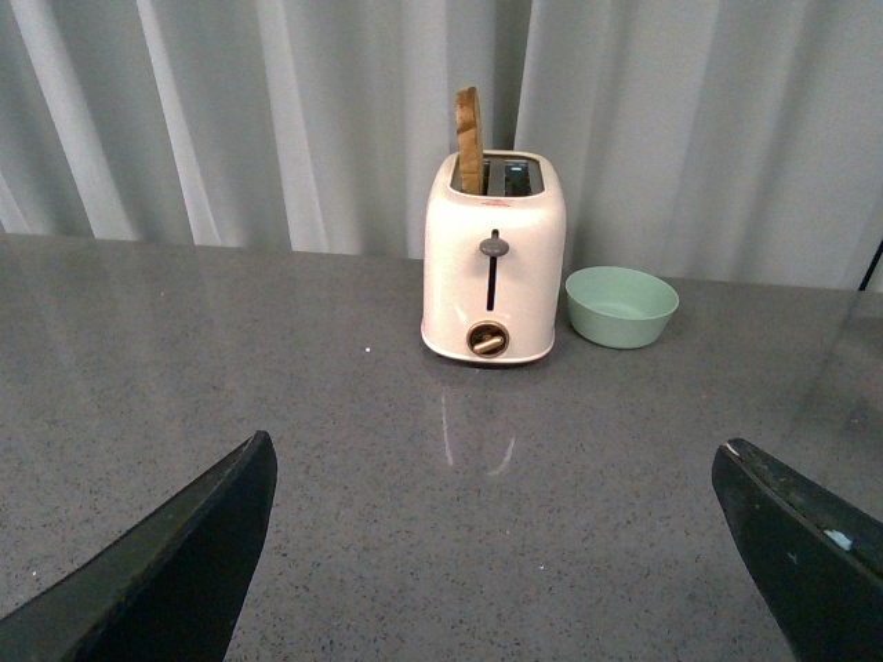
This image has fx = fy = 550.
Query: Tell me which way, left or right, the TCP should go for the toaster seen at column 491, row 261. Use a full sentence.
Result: The toaster seen at column 491, row 261 is positioned to the gripper's right.
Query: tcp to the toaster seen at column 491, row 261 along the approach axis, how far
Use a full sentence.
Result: The forward offset of the toaster seen at column 491, row 261 from the gripper's fingertips along the gripper's pointing direction is 0.364 m.
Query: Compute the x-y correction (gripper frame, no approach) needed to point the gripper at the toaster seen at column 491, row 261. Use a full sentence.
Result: In gripper coordinates, pointing the fingers straight at the toaster seen at column 491, row 261 calls for a shift of 0.035 m to the right and 0.109 m down.
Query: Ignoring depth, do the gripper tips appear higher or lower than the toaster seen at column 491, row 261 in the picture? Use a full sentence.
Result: In the picture, the gripper tips appear lower than the toaster seen at column 491, row 261.
